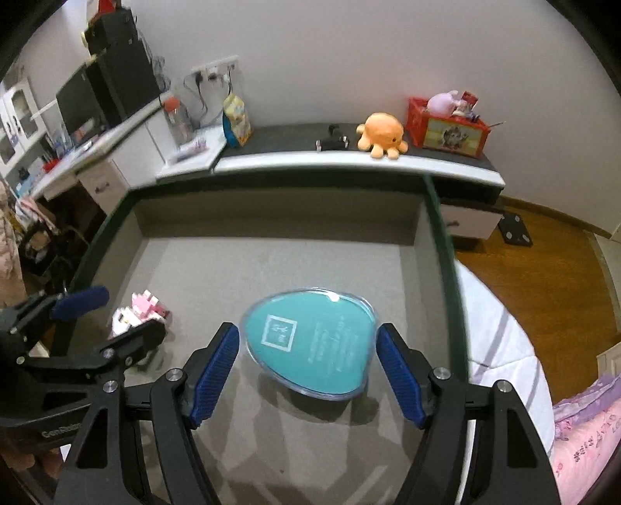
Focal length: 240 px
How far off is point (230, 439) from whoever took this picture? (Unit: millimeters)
117 mm.
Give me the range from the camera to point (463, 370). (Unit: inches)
3.3 in.
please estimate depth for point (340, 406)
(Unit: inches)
4.9 in.
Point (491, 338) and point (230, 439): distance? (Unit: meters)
0.194 m.
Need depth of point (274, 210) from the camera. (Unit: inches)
7.6 in.
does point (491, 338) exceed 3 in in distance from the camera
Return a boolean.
True
